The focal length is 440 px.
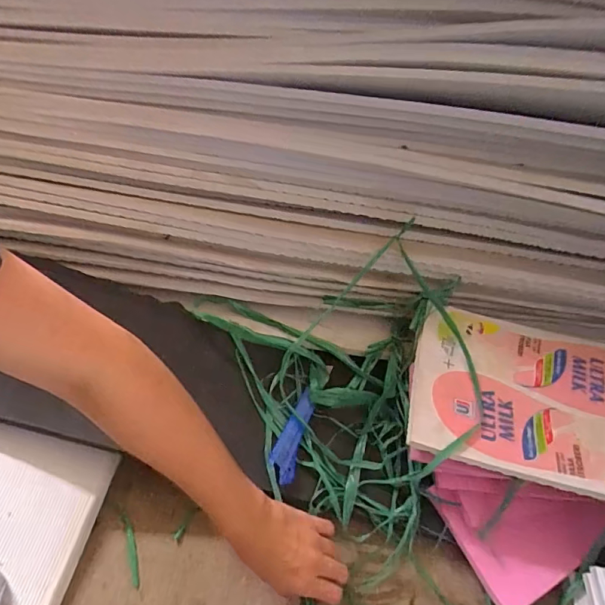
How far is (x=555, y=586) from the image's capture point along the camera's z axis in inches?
17.63

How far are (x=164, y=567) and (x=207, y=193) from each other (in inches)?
18.12

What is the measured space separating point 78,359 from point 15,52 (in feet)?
2.19

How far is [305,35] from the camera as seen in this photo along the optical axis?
0.57 meters

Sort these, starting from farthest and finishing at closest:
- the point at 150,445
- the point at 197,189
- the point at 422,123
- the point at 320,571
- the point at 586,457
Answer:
the point at 197,189, the point at 422,123, the point at 586,457, the point at 320,571, the point at 150,445

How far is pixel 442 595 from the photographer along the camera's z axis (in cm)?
46.6

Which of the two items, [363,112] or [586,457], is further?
[363,112]

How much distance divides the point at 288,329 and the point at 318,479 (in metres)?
0.19

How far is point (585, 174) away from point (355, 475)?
1.491 feet

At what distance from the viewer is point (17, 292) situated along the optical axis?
0.23 metres

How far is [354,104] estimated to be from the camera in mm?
552

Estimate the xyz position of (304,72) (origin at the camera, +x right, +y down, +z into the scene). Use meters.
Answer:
(0.003, -0.285, 0.541)

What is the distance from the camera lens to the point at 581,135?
493 mm

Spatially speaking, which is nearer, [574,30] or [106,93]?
[574,30]

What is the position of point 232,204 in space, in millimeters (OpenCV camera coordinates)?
(-100, -139, 623)

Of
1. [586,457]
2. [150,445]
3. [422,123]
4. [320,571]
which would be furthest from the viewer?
[422,123]

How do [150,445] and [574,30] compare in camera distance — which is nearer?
[150,445]

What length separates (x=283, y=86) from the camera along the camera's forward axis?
1.826 feet

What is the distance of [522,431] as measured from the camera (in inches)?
18.44

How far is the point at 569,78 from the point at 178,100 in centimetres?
48.7

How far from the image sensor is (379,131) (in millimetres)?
581

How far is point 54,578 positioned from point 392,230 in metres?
0.54

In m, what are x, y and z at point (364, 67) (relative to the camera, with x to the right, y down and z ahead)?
(0.073, -0.276, 0.514)
